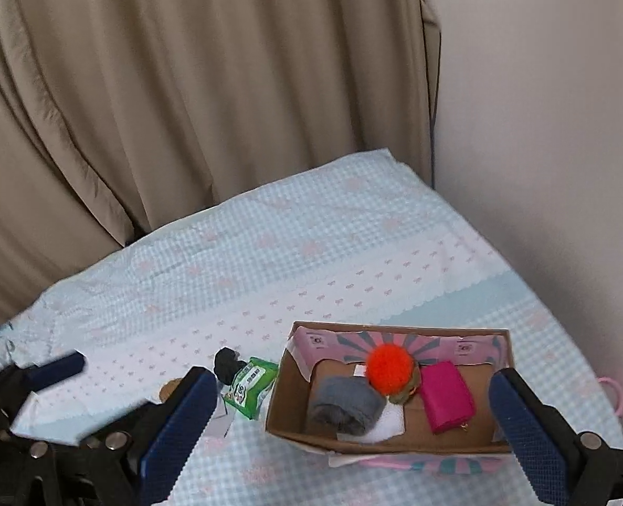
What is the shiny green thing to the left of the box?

A green snack packet

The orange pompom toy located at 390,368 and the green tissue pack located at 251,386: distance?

22.0 centimetres

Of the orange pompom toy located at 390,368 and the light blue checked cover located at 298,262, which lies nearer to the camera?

the orange pompom toy

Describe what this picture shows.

A gripper's two jaws reach over a patterned cover, where an open cardboard box holds a fluffy orange ball, a grey cloth and a bright pink item, with a few small things beside it.

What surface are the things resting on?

A bed with a light blue checked cover

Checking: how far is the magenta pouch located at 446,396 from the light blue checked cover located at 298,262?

40.5 centimetres

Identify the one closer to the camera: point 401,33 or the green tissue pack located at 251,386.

the green tissue pack located at 251,386

